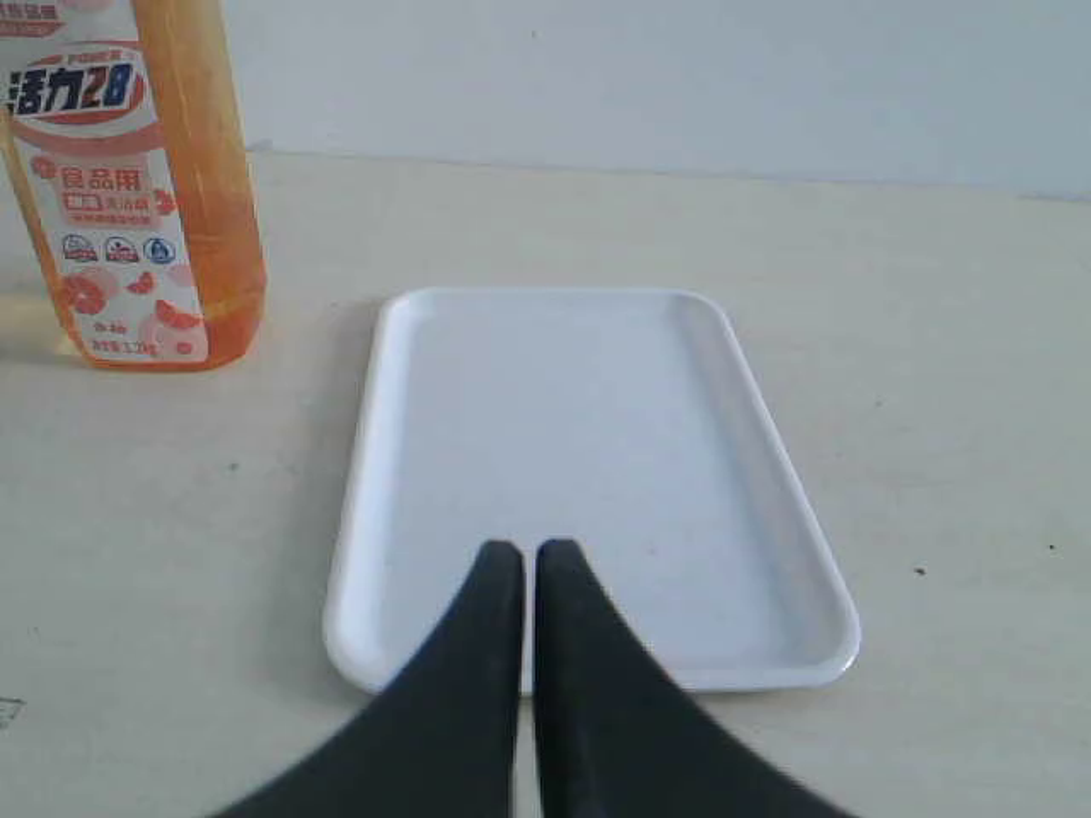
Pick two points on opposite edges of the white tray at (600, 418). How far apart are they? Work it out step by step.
True size ≈ 20.0 cm
Edge pixels: (348, 489), (802, 489)
Size in the image = 802 - 348 = 454 px
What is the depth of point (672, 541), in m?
0.354
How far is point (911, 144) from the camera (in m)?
0.647
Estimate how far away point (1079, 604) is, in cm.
34.0
